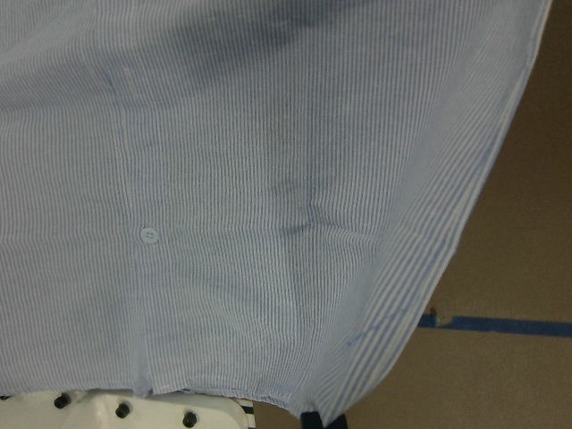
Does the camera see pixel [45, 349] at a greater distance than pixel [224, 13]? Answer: Yes
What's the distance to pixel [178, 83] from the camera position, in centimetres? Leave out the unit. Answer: 23.9
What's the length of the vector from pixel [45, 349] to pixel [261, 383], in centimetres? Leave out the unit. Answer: 14.4
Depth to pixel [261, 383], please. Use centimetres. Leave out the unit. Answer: 25.5
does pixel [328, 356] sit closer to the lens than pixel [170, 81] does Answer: Yes
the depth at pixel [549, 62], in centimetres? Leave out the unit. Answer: 22.0
